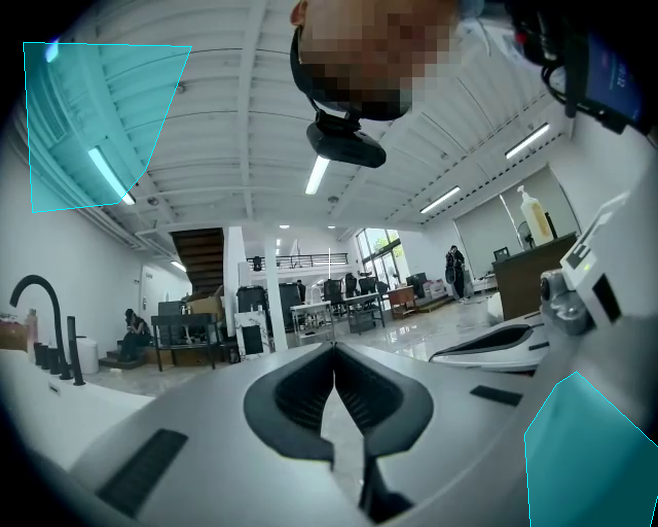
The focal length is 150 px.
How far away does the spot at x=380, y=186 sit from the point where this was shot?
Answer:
3.06 metres
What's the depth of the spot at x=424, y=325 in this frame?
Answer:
2.49 metres
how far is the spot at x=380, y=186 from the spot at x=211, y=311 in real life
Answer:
4.14 metres
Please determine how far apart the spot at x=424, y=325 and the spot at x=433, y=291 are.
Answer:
2.54 metres
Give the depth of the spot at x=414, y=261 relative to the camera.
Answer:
5.34 metres
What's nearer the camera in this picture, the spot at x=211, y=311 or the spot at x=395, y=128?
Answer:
the spot at x=395, y=128
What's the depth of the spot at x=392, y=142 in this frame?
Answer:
1.81 metres
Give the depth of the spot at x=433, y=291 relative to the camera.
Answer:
4.46 metres
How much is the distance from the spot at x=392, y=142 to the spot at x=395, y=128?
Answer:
0.21 metres
